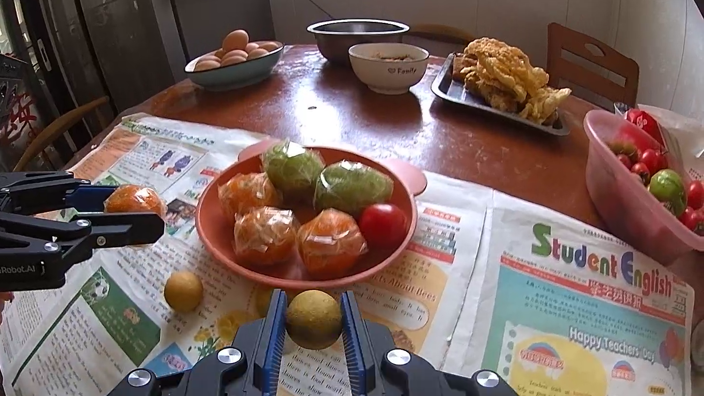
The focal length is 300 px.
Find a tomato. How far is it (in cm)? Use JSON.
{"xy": [383, 225], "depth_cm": 17.2}
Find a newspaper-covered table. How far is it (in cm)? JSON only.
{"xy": [486, 159], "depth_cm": 26.2}
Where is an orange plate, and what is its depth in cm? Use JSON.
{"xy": [219, 242], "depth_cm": 19.8}
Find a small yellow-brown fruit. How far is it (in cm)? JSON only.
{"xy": [314, 319], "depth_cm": 10.8}
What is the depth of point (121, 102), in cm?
96.4
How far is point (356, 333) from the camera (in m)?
0.09
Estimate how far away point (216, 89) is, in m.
0.46
